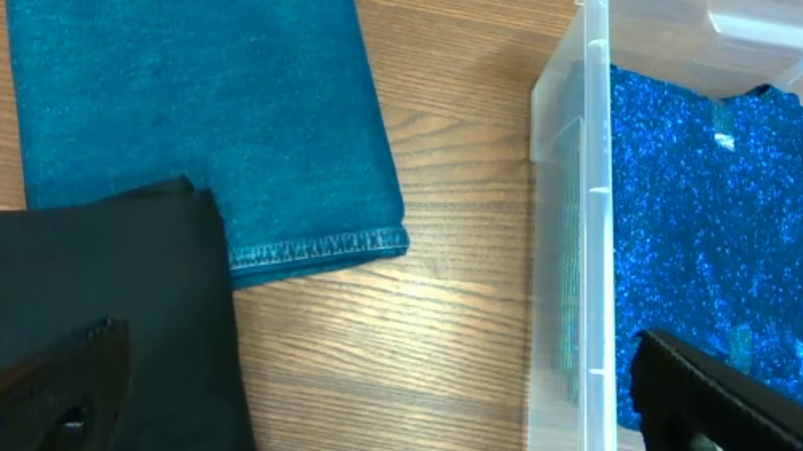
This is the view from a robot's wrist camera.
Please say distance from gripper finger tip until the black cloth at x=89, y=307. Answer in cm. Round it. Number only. 22
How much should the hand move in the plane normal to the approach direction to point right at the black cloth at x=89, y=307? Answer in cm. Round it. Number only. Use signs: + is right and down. -15, 11
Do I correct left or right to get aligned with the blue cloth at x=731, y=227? right
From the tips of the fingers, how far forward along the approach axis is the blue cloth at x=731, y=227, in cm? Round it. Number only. 21
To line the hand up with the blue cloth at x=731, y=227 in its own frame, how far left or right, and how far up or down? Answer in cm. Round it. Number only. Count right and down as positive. 23, 11
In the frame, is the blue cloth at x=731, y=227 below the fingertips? no
